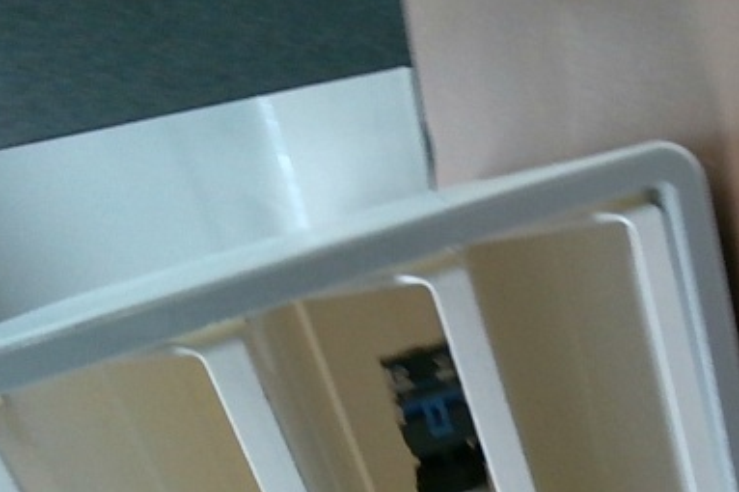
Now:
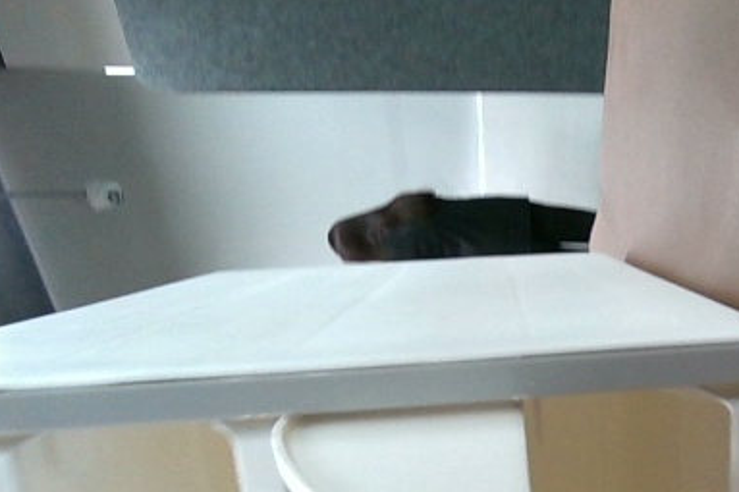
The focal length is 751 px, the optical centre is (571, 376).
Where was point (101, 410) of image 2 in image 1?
[68, 354]
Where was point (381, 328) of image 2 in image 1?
[299, 242]
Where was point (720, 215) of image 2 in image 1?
[563, 95]
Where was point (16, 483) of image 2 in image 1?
out of view
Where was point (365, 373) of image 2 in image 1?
[312, 257]
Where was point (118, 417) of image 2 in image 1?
[87, 357]
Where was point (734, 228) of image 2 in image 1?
[580, 101]
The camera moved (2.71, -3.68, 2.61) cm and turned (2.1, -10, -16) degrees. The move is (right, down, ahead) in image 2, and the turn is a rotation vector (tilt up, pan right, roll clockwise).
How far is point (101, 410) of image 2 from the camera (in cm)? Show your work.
Match in image 1: (68, 354)
Lens distortion: small
Without the rotation = (68, 354) rotated by (-2.1, 10, 16) degrees = (258, 274)
Shift in x = 258 − 101 = 157 px
Pixels from centre = 258 − 571 = -313 px
Depth = (focal length × move right − pixels from centre × move ahead) / shift = (751 × 2.71 − (-313) × 2.61) / 157 = (2035.21 − (-816.93)) / 157 = 2852.14 / 157 = 18.2 cm
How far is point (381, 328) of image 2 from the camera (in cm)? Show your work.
Match in image 1: (299, 242)
Lens distortion: small
Without the rotation = (299, 242) rotated by (-2.1, 10, 16) degrees = (480, 226)
Shift in y = 226 − 328 = -102 px
Pixels from centre = 226 − 376 = -150 px
Depth = (focal length × move down − pixels from centre × move ahead) / shift = (751 × (-3.68) − (-150) × 2.61) / (-102) = (-2763.68 − (-391.5)) / (-102) = -2372.18 / (-102) = 23.3 cm
